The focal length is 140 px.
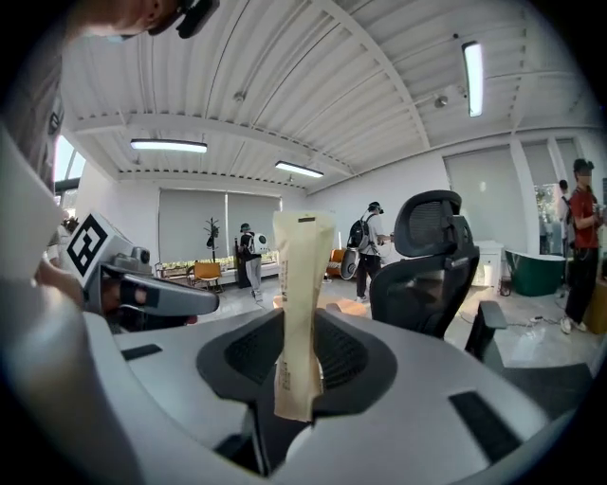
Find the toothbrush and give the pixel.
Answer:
[302,314]

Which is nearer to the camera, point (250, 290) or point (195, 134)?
point (195, 134)

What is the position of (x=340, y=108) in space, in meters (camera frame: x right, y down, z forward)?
(0.547, -1.871, 1.572)

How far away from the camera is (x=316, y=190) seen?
454.4 cm

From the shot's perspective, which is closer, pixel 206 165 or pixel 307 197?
pixel 206 165

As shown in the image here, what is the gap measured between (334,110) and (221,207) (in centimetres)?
341.6

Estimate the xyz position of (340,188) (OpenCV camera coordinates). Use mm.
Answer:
(1109, -1506, 4022)

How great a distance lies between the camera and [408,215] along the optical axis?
0.354 meters

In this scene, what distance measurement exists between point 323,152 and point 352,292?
113.99 inches

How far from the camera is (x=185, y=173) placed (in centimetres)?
275.7

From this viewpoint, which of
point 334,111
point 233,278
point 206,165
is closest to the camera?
point 334,111

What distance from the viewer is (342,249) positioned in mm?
3861

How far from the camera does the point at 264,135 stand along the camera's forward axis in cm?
200.4

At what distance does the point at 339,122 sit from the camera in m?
1.868

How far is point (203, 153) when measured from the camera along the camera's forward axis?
2255mm

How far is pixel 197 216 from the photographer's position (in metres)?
3.190

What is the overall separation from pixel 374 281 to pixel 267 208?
4264mm

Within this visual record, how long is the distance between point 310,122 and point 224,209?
3003mm
